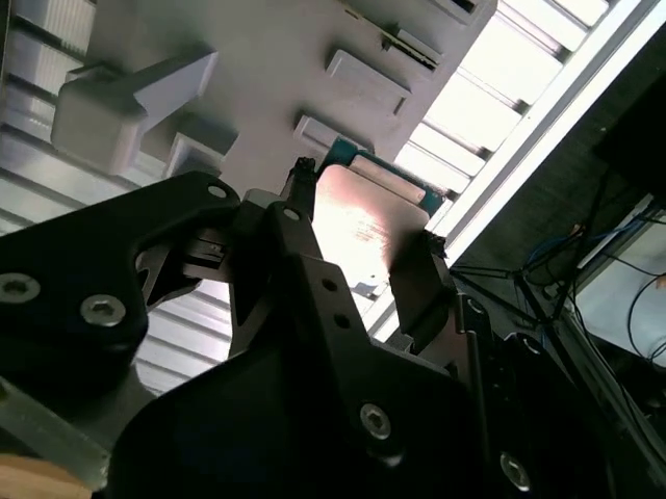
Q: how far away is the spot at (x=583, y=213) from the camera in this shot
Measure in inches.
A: Around 50.7 in
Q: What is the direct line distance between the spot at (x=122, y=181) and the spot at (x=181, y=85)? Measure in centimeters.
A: Around 13.4 cm
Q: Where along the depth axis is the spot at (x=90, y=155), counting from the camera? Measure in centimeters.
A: Around 16.2 cm
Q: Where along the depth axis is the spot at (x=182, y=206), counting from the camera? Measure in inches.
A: Around 3.8 in
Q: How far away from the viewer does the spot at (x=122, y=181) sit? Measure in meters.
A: Around 0.329 m
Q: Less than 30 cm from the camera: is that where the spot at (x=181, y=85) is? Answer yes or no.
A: Yes
